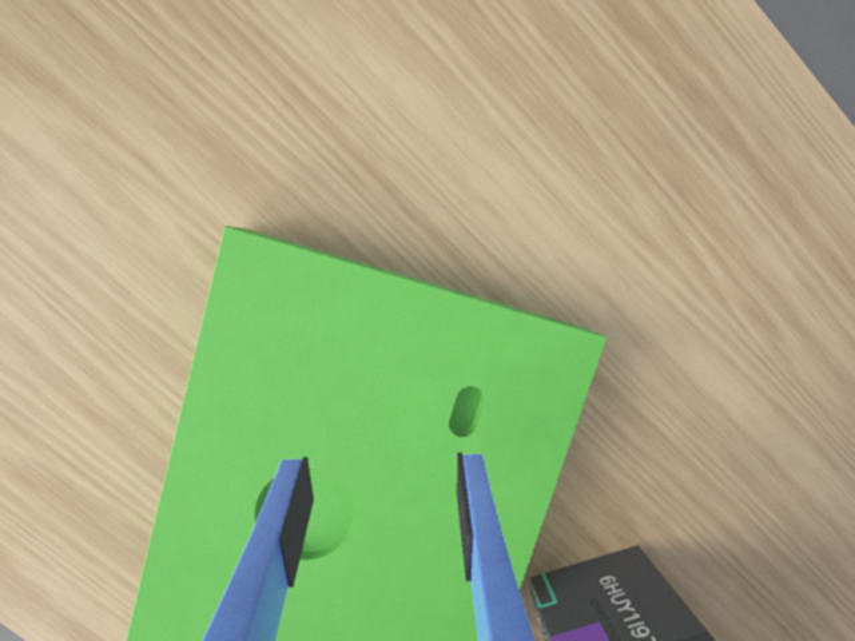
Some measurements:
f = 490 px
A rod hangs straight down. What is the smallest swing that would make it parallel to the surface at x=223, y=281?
About 90°.

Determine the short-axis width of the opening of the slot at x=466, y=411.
About 1.1 cm.

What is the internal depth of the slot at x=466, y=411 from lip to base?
About 0.7 cm.

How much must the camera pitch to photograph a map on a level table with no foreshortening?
About 9°.

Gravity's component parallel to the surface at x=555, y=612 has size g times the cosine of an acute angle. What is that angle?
About 0°.

